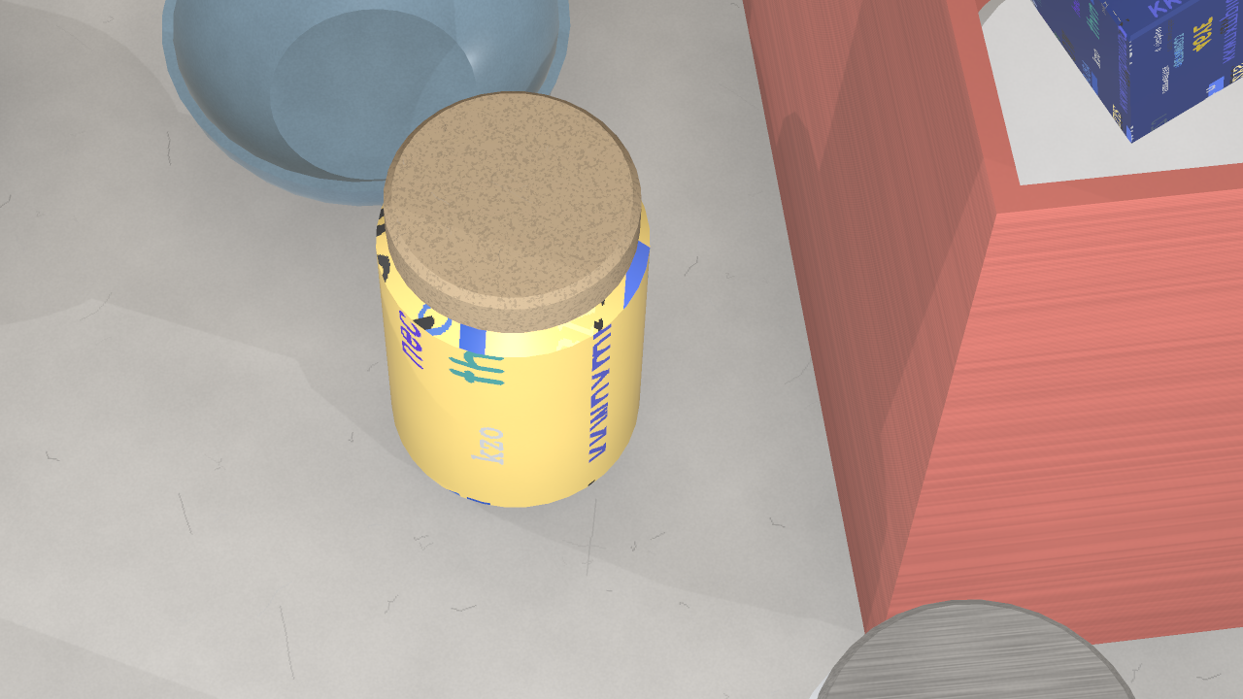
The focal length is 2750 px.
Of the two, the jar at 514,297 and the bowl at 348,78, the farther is the bowl.
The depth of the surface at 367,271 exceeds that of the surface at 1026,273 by 22.5 centimeters.
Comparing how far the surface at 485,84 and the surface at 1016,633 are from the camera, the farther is the surface at 485,84.
